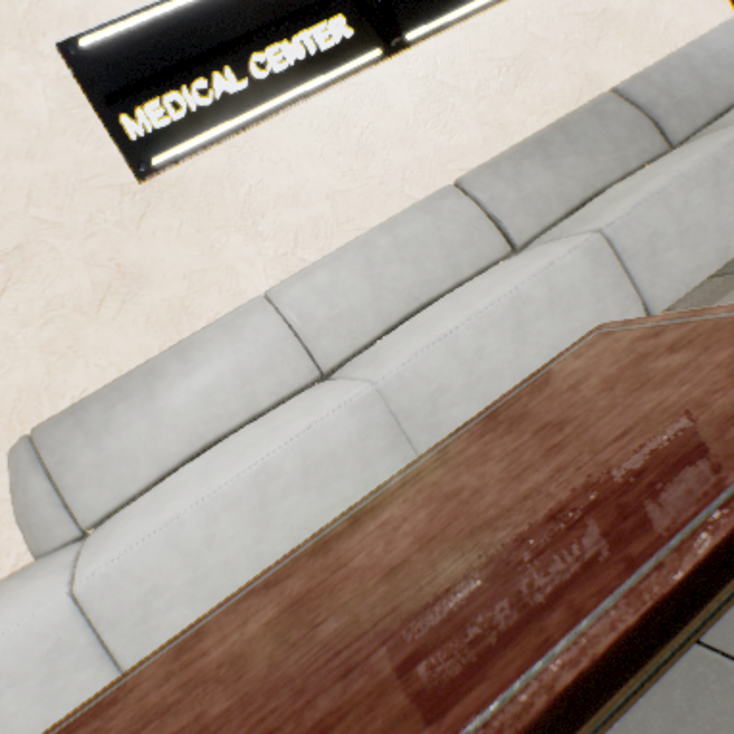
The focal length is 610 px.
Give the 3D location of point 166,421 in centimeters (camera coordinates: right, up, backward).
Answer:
(-87, -23, -261)

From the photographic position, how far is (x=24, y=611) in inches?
75.4

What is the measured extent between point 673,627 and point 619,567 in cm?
8

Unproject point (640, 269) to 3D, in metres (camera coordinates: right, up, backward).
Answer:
(1.15, 0.42, -2.68)

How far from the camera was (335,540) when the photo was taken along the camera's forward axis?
1260 millimetres

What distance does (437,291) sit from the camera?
9.95 feet

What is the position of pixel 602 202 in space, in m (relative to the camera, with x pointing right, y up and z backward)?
(1.12, 0.80, -3.00)

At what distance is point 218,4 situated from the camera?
9.73 ft

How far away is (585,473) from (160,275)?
2.40m

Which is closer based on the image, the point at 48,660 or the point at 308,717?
the point at 308,717

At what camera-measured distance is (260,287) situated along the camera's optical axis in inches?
120

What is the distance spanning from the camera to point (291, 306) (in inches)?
113

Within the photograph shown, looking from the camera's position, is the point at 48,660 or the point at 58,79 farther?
the point at 58,79

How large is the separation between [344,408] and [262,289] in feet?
3.53

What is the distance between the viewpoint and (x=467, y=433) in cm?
142

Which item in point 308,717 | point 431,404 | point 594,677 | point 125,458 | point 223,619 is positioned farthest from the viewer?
point 125,458

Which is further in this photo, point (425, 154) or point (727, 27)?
point (727, 27)

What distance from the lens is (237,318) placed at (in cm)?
284

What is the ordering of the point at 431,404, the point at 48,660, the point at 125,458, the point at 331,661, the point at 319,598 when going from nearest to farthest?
the point at 331,661, the point at 319,598, the point at 48,660, the point at 431,404, the point at 125,458

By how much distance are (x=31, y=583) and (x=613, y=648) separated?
2.06 m

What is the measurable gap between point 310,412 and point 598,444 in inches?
54.0

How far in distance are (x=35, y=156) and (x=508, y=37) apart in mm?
2717

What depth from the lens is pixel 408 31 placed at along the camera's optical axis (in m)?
3.32
